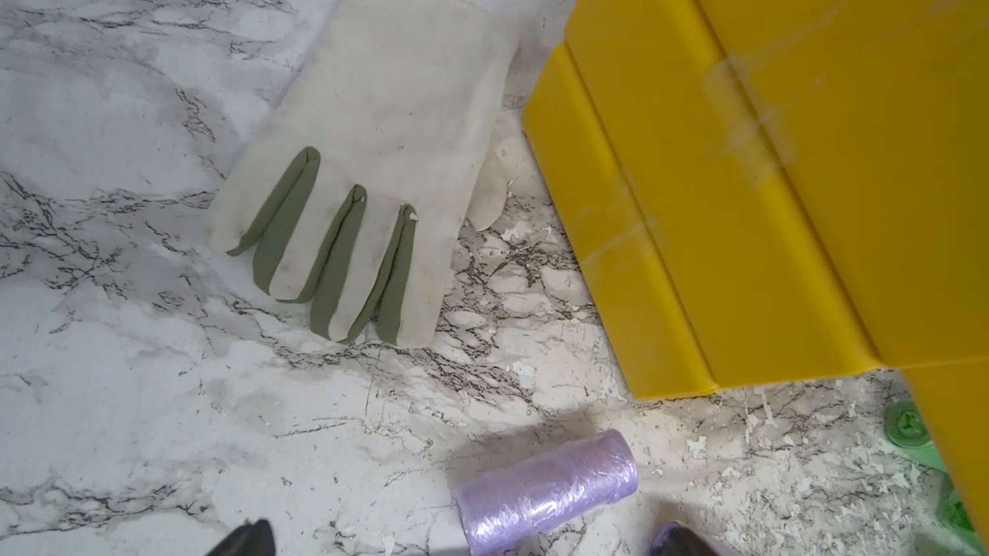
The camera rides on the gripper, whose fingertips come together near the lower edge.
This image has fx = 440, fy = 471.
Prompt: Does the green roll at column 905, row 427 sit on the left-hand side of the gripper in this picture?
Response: no

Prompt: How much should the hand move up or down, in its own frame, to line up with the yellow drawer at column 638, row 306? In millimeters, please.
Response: It's 31 millimeters down.

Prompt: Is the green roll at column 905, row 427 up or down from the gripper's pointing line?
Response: You'd move down.

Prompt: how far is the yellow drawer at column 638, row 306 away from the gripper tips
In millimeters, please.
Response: 190 millimeters.

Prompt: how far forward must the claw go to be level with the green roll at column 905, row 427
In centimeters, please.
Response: Roughly 16.8 centimeters ahead of the tips.

